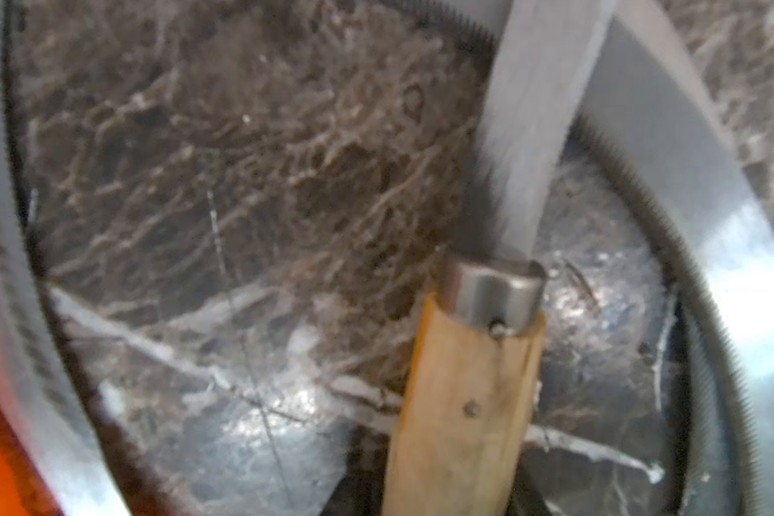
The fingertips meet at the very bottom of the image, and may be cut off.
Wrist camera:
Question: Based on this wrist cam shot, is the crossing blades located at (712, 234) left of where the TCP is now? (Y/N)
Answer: N

